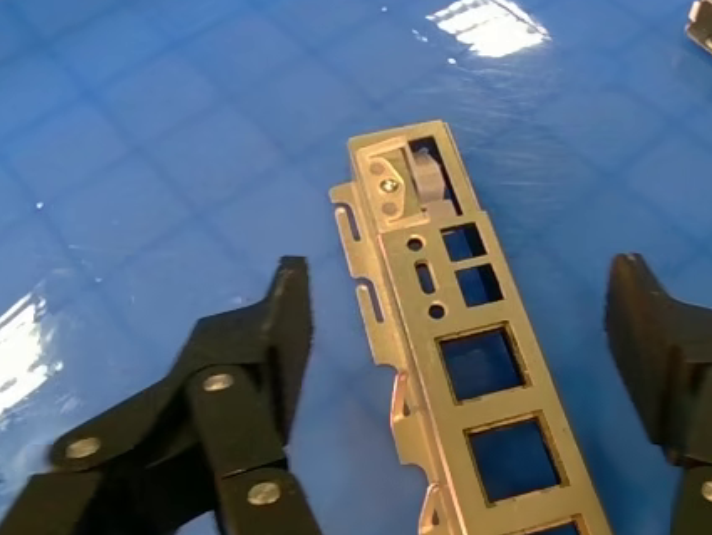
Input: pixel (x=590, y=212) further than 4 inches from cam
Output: yep
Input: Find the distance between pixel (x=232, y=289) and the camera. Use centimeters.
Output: 21.4 centimeters
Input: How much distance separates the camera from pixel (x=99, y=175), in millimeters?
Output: 241 millimeters
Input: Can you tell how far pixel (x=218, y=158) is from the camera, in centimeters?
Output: 24.0 centimeters
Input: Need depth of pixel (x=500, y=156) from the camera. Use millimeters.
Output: 232 millimeters
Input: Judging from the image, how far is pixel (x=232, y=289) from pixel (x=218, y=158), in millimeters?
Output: 50 millimeters
